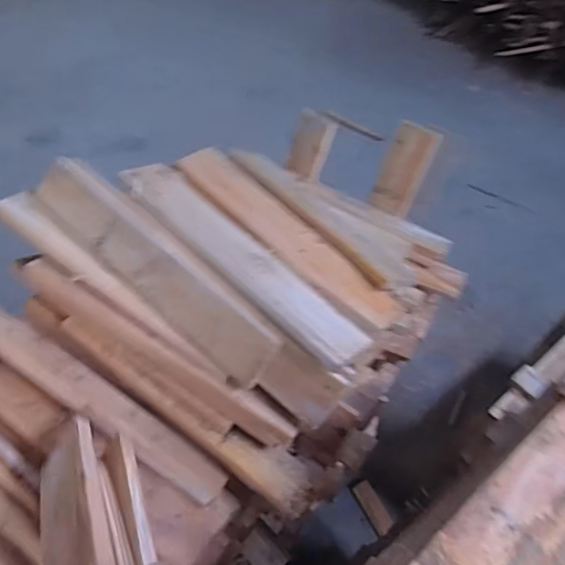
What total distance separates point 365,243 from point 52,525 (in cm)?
63.1

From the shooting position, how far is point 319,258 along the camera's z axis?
0.878m

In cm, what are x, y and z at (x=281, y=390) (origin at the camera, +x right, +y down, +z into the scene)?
(-0.1, 15.1, 72.6)

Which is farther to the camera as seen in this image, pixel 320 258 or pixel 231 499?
pixel 320 258

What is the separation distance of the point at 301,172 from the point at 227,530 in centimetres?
73.6

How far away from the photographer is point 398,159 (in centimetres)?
108.4

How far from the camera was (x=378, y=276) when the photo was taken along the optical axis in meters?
0.851

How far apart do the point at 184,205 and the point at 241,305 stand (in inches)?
8.44

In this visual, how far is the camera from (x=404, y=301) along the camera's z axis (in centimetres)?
92.1

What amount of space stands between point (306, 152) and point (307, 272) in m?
0.373

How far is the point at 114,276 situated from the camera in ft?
2.683

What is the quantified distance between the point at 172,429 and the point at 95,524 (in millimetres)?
276

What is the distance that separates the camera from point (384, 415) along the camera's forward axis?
2.427m

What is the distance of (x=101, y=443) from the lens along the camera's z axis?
2.296 feet

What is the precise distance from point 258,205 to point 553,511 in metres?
0.652

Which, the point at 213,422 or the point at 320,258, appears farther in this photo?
the point at 320,258

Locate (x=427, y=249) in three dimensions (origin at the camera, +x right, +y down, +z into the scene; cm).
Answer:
(29.0, -6.7, 104.2)

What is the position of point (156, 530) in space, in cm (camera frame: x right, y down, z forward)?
(-16.2, 32.0, 67.1)

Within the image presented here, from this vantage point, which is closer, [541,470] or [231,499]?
[541,470]

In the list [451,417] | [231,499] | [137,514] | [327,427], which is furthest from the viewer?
[451,417]

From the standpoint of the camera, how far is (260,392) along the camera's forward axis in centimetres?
74.2

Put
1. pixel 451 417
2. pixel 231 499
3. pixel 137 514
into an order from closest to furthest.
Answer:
pixel 137 514 → pixel 231 499 → pixel 451 417

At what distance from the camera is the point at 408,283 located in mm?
909
